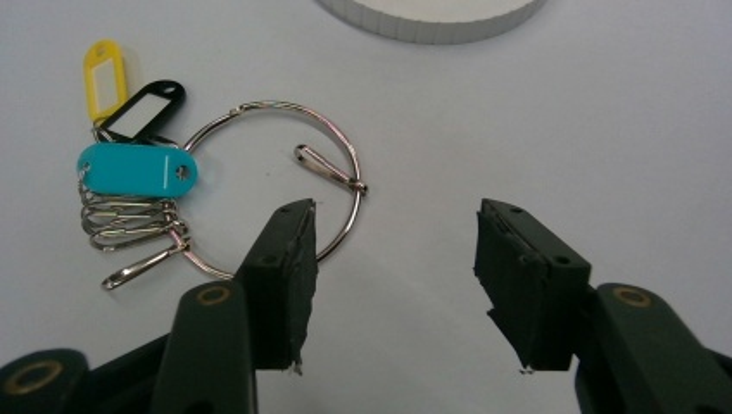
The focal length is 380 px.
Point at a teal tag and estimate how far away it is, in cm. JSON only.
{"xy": [128, 169], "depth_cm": 16.0}
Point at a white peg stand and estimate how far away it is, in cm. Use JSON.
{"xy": [429, 21], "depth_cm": 19.3}
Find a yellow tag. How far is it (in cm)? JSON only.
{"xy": [106, 81], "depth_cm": 18.4}
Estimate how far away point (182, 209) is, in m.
0.17
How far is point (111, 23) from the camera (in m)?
0.20
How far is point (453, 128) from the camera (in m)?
0.19
